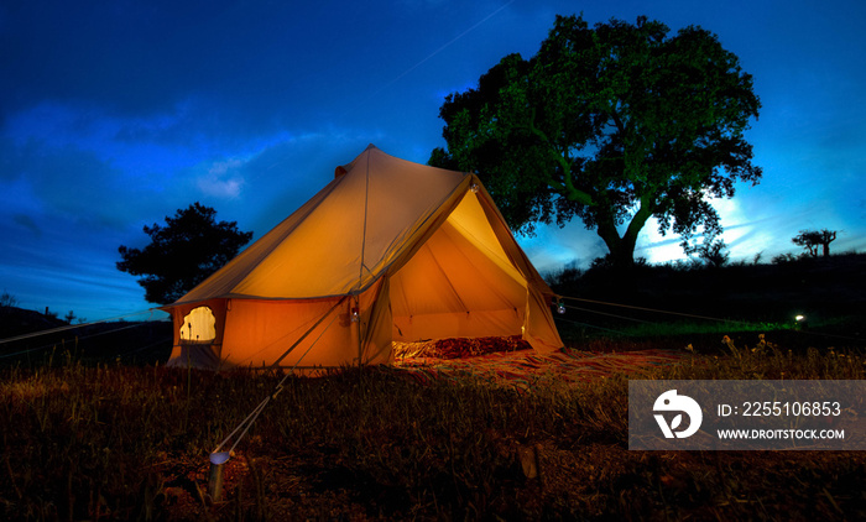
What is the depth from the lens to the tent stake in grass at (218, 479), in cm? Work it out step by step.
Edge pixels: (219, 451), (218, 502)
Actual size parallel to the image plane ≈ 19.6 cm
Size in pixels = sqrt((219 - 218)^2 + (502 - 451)^2) = 51 px
Focal length ≈ 440 px
Distance = focal length * actual size / size in pixels = 440 * 19.6 / 51 = 169.1 cm
